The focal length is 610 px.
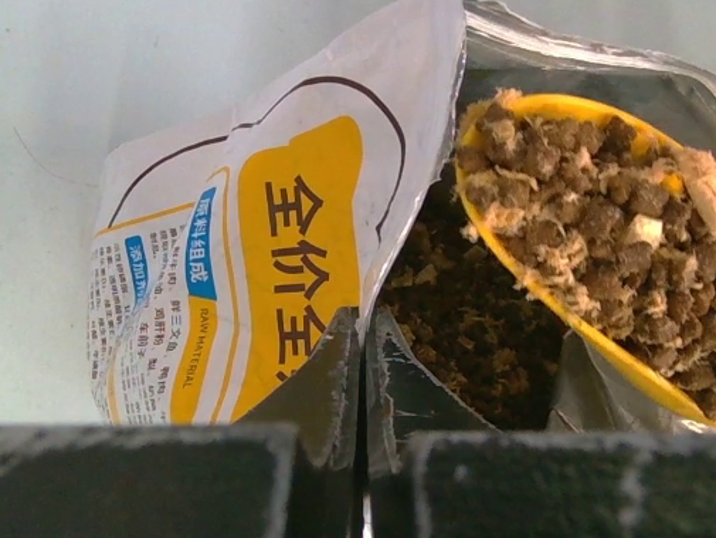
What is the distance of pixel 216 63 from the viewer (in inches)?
16.62

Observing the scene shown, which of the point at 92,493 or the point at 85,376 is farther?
the point at 85,376

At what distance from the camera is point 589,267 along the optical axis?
0.139m

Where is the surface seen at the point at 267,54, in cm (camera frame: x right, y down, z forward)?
(-6.6, -15.6, 44.0)

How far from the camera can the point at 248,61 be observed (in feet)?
1.419

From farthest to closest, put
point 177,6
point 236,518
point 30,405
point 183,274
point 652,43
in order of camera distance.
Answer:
point 652,43, point 177,6, point 30,405, point 183,274, point 236,518

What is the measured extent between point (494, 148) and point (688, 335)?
0.209ft

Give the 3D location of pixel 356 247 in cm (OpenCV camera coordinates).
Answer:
(0.0, -0.5, 13.9)

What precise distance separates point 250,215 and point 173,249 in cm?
5.5

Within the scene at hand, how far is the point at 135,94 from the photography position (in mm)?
395

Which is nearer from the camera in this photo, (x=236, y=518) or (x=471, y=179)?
(x=236, y=518)

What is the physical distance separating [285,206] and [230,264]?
2.8cm

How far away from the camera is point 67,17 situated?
1.282 feet

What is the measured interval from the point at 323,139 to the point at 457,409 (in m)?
0.087

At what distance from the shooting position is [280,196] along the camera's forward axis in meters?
0.161

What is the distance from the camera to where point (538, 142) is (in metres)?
0.140

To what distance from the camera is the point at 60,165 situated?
0.366 m

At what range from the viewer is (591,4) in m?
0.597

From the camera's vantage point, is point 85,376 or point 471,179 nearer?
point 471,179

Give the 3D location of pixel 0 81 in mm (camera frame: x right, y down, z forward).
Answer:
(-214, -112, 365)

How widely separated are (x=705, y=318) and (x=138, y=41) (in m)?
0.384

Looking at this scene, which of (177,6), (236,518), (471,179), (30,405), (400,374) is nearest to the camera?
(236,518)

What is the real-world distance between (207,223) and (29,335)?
0.676 ft
